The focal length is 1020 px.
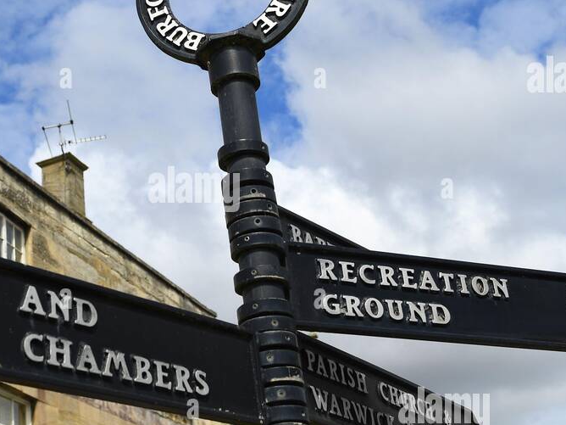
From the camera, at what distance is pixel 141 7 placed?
3.48m

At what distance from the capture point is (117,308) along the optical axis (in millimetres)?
2974

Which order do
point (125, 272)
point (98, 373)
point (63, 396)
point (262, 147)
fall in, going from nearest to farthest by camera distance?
point (98, 373) < point (262, 147) < point (63, 396) < point (125, 272)

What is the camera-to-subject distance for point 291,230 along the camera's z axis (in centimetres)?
361

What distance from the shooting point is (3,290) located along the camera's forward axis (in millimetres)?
2736

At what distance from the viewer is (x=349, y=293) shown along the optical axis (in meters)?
3.50

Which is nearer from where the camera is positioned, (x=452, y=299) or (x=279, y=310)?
(x=279, y=310)

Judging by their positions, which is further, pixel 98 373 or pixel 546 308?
pixel 546 308

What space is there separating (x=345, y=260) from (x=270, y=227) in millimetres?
430

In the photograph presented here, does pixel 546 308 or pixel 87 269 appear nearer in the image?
pixel 546 308

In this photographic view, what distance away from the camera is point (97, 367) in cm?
282

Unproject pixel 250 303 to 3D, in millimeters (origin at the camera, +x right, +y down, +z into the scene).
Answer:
(-102, 283, 3173)

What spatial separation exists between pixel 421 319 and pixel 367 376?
283 millimetres

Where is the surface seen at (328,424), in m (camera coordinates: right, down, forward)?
(0.14, 0.68, 3.27)

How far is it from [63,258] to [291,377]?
1040cm

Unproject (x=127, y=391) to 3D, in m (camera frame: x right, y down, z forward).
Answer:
(-0.44, 0.51, 2.85)

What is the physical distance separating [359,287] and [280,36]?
0.90m

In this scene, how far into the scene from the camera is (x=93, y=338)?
2863 millimetres

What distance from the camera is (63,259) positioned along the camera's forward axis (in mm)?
13020

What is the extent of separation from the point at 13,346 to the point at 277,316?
2.81ft

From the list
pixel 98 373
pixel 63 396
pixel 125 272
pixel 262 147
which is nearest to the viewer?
pixel 98 373

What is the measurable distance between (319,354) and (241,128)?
80 cm

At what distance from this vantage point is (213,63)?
3.40m
